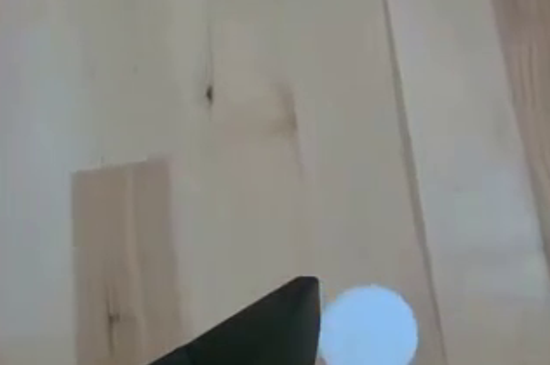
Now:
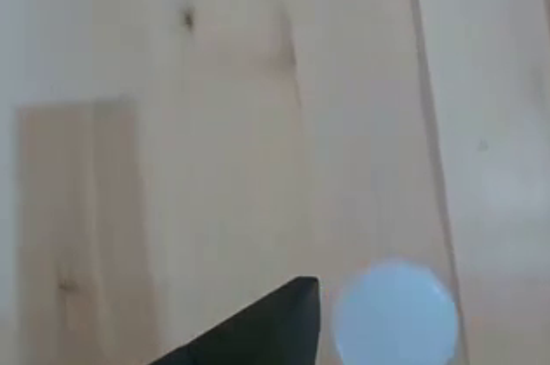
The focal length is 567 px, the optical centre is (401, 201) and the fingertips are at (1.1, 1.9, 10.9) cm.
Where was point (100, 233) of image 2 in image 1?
[140, 272]
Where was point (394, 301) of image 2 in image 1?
[368, 316]
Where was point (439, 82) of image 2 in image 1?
[417, 136]
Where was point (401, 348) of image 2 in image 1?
[383, 356]
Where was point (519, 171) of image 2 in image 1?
[487, 206]
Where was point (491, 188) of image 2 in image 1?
[465, 222]
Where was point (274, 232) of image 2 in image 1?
[279, 266]
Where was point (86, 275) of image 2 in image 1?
[129, 307]
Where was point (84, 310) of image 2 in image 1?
[127, 337]
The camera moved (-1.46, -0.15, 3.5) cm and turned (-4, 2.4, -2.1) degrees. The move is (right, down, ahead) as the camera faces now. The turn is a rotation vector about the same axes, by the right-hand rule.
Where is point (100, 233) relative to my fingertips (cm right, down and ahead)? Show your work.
In image 1: (140, 272)
Lens distortion: small, but the parallax is too slight for a reliable depth
Depth by eye ≈ 17.6 cm
Right of the camera ≈ -9.5 cm
Down from the camera ≈ 1.0 cm
Offset = (right, down, depth) − fingertips = (-9.5, 1.0, 17.6) − (1.1, 1.9, 10.9) = (-10.6, -0.9, 6.7) cm
Between the fingers? no
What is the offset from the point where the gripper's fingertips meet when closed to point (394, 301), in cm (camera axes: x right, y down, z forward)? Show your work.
In image 1: (368, 316)
Lens distortion: small
Without the rotation = (368, 316) rotated by (4, -2.4, 2.1) degrees = (341, 274)
Disparity in x = 341 − 394 = -53 px
Pixels from centre = 341 − 401 = -60 px
Depth = (focal length × move right − pixels from centre × move ahead) / disparity = (567 × (-1.46) − (-60) × 3.5) / (-53) = (-827.82 − (-210)) / (-53) = -617.82 / (-53) = 11.7 cm
Right of the camera = (x − centre x) × depth / focal length = (394 − 401) × 11.7 / 567 = -0.1 cm
Down from the camera = (y − centre y) × depth / focal length = (301 − 201) × 11.7 / 567 = 2.1 cm
Offset = (right, down, depth) − fingertips = (-0.1, 2.1, 11.7) − (1.1, 1.9, 10.9) = (-1.2, 0.2, 0.8) cm
Between the fingers? maybe
